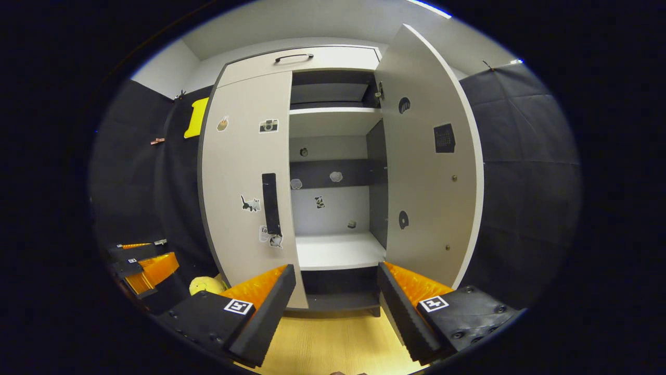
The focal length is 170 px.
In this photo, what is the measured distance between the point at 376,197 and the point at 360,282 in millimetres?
368

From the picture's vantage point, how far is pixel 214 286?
470mm

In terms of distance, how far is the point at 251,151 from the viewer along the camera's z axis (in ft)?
1.10

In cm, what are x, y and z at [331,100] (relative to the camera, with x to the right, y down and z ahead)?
(-1.2, -43.9, 60.6)

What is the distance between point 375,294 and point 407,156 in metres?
0.50

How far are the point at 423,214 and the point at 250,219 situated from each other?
35.6 cm

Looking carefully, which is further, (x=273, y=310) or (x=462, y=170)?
(x=462, y=170)

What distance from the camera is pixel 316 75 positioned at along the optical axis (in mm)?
395

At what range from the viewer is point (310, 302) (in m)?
0.43

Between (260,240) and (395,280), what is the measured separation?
338 mm

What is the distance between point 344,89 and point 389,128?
335 mm

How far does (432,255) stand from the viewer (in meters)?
0.19

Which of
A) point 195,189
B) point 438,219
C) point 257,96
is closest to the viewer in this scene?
point 438,219

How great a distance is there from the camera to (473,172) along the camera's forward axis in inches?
4.81

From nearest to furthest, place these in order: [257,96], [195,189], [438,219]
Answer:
[438,219] → [257,96] → [195,189]

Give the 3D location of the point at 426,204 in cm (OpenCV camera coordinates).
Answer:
(13.9, 2.2, 22.1)

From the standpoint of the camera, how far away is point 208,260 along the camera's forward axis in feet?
1.92

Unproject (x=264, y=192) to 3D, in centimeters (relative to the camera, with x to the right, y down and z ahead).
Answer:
(-14.2, 0.2, 31.6)

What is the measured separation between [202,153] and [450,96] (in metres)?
0.53

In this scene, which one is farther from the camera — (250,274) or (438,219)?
(250,274)

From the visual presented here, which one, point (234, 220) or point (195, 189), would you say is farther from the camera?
point (195, 189)

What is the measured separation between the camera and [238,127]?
0.33 m

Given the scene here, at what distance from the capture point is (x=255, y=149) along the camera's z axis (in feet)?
1.10
